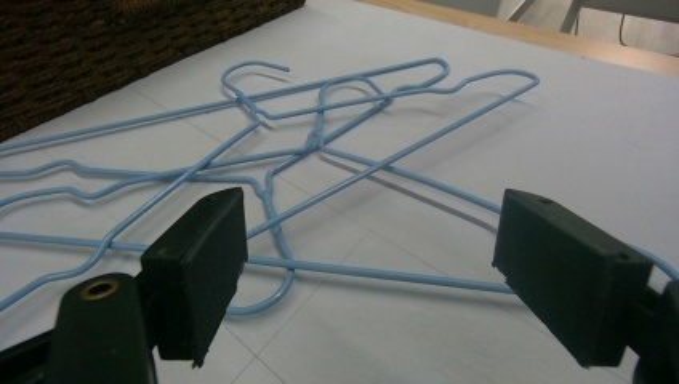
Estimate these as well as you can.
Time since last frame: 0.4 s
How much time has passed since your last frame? It has been 0.4 s since my last frame.
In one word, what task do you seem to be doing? Grasping
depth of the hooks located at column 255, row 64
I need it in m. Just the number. 0.355
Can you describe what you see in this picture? Several thin blue wire hangers lie tangled on a white surface in front of my dark gripper fingers, with a brown woven basket behind them.
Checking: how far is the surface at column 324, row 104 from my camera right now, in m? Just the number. 0.301
